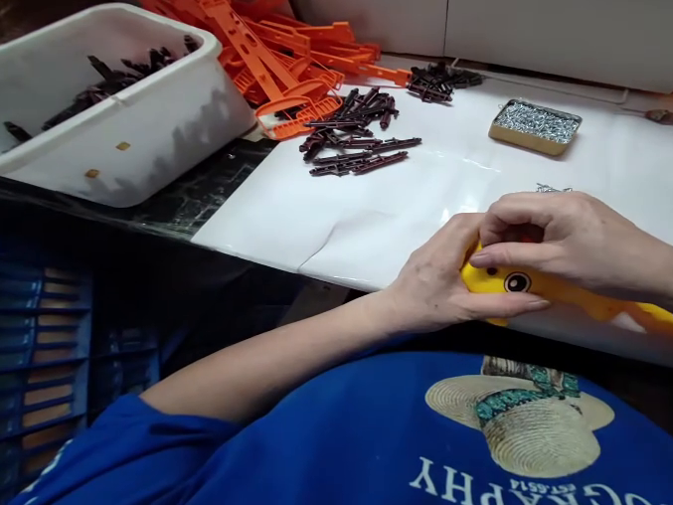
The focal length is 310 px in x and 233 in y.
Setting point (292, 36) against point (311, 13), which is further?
point (311, 13)

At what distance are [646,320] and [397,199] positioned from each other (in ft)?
0.870

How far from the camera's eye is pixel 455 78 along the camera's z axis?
342 millimetres

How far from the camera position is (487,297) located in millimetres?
209

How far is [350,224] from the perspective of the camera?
1.066 feet

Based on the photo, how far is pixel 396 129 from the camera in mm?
347

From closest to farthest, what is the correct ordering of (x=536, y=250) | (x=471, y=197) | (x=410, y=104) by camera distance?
(x=536, y=250) → (x=471, y=197) → (x=410, y=104)

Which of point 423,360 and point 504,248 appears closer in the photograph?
point 504,248

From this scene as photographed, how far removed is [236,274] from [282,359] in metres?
0.482

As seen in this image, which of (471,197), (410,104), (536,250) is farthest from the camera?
(410,104)

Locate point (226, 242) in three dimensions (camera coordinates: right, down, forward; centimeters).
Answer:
(-10.5, -1.8, 35.7)

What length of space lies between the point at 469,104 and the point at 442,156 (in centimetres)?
11.6

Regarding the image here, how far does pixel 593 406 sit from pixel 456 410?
9.4 centimetres

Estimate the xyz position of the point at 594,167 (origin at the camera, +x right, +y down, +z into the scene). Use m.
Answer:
(0.282, -0.122, 0.275)

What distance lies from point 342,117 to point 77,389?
591 mm

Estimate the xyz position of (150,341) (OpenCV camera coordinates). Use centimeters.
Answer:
(-30.5, 19.2, 69.3)

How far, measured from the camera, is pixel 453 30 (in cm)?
32.4

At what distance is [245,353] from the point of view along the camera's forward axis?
0.978 feet

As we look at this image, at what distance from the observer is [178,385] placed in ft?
0.997

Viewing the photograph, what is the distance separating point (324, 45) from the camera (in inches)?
14.17

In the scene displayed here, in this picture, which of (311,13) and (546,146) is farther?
(311,13)

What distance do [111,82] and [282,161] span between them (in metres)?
0.208

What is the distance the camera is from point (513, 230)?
0.192 m
